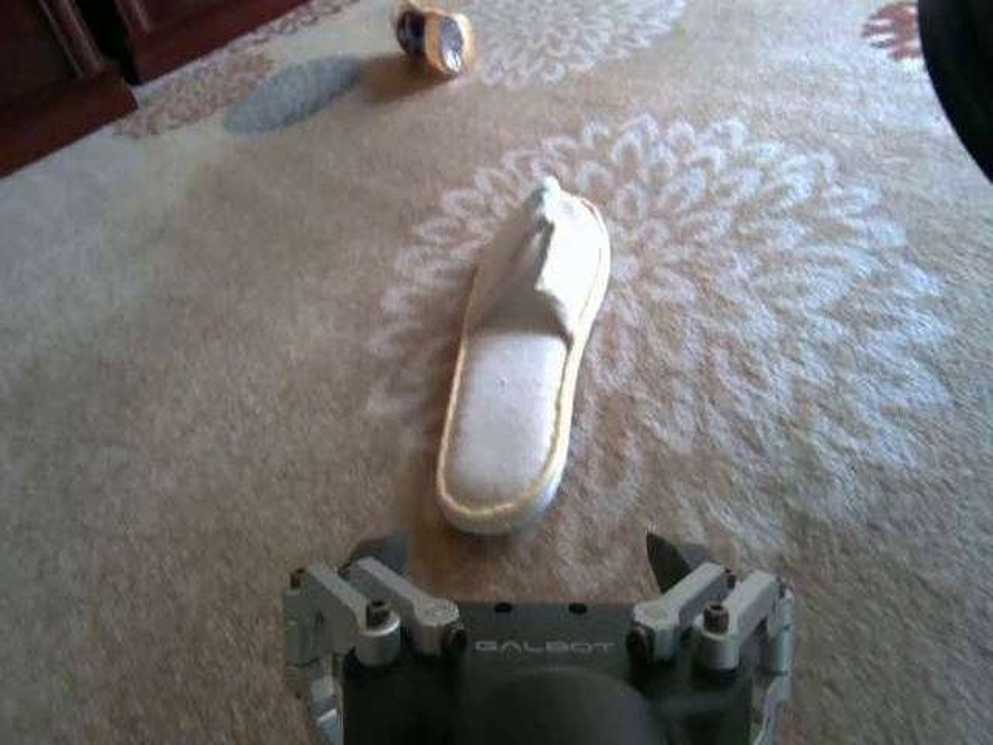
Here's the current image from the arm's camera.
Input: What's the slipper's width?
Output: 9.0 centimeters.
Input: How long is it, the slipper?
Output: 24.0 centimeters.
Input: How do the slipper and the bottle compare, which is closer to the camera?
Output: The slipper.
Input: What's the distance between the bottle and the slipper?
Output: 55.2 centimeters.
